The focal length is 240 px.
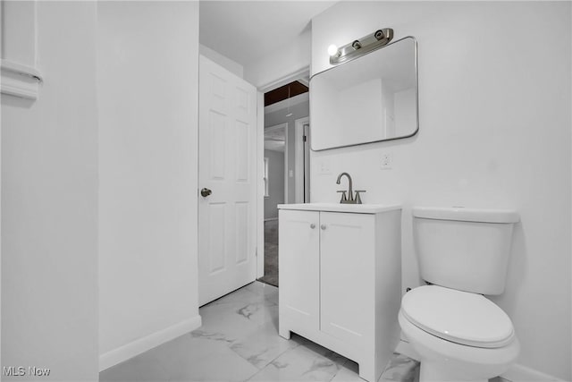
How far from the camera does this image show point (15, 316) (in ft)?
1.48

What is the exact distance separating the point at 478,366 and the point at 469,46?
4.74ft

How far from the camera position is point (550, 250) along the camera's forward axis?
1.06m

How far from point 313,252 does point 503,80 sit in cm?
127

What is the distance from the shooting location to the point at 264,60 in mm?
2402

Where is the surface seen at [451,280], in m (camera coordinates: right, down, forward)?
(0.81, 0.44, 1.16)

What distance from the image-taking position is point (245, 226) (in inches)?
89.2

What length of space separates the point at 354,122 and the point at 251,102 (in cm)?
112

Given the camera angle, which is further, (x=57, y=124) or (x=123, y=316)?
(x=123, y=316)

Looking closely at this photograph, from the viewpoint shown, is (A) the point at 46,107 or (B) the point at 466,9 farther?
(B) the point at 466,9

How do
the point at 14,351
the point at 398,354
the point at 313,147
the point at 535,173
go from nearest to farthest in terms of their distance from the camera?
the point at 14,351 < the point at 535,173 < the point at 398,354 < the point at 313,147

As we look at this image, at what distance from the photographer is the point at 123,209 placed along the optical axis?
4.08 feet

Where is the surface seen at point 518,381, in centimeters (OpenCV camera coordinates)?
(109, 89, 111)

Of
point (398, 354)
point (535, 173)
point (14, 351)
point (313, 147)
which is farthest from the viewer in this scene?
point (313, 147)

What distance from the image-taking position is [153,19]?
1351 mm

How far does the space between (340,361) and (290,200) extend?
3150 millimetres

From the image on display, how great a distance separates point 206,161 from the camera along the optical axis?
6.22 ft

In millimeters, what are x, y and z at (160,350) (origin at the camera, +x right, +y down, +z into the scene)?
(-707, 896, 1336)

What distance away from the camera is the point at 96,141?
22.3 inches

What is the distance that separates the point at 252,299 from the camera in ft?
6.55

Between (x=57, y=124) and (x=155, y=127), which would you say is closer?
(x=57, y=124)

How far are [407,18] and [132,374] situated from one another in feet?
8.04

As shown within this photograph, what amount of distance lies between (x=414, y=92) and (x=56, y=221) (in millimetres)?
1665
